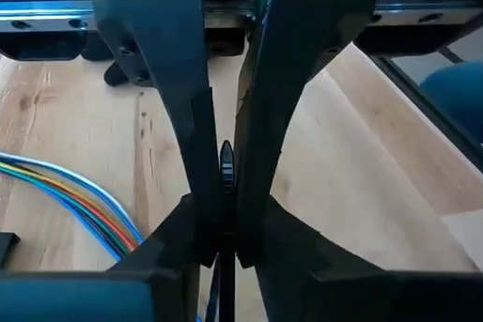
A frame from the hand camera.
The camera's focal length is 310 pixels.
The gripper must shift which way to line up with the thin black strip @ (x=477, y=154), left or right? right
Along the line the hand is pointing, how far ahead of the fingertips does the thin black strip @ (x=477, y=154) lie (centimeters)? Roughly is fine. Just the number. 11
